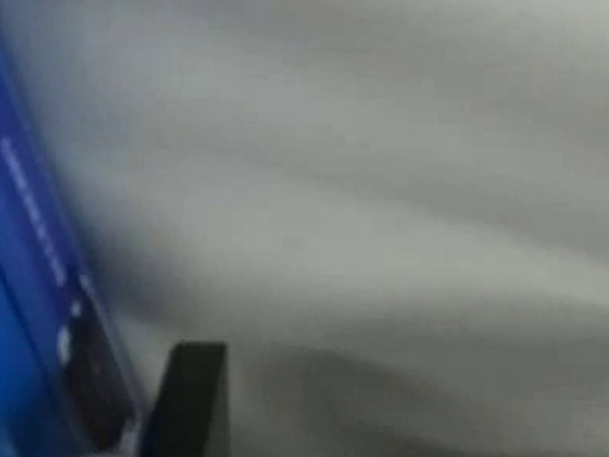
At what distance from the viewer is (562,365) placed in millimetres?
185

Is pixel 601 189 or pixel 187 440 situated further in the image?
pixel 601 189

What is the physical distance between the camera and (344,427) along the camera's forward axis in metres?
0.195

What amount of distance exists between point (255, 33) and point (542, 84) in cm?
4.0

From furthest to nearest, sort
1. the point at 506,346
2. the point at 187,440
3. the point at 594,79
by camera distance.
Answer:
the point at 506,346 → the point at 594,79 → the point at 187,440

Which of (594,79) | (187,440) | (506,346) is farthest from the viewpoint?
(506,346)

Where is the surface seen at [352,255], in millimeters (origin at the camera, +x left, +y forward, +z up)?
(-7, 176, -4)

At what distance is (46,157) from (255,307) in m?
0.040

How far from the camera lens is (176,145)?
167 millimetres

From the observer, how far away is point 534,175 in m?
0.166

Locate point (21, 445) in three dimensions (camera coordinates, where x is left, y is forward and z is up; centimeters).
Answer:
(3.6, 14.5, -2.8)

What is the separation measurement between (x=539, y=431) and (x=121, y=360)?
71 mm

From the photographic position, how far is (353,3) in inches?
6.04

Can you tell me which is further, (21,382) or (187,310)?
(187,310)

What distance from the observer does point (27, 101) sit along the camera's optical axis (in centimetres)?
16.5

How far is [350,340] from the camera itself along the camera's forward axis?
0.185m

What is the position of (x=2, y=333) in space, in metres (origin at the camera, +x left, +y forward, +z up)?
(0.038, 0.145, -0.013)

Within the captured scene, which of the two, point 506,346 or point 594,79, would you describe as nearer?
point 594,79

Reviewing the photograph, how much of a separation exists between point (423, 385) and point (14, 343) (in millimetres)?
71

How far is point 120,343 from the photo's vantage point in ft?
0.614

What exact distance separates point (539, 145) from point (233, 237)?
0.048 metres

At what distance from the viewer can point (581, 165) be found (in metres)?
0.164
